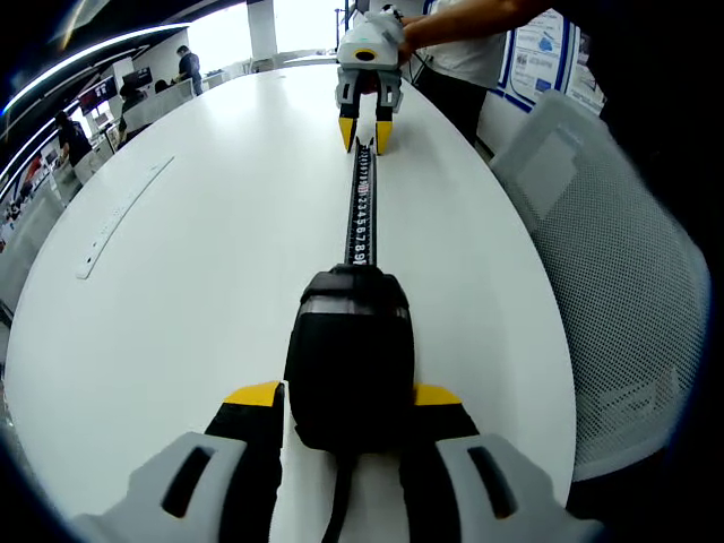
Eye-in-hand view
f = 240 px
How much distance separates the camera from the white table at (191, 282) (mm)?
The depth is 177 mm.

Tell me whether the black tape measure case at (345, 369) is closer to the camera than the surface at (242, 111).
Yes

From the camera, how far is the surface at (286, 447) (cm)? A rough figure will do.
That's 11 cm.

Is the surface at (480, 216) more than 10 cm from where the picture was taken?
Yes

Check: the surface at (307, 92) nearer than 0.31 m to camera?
No

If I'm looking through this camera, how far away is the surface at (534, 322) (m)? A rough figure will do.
That's 0.16 m.

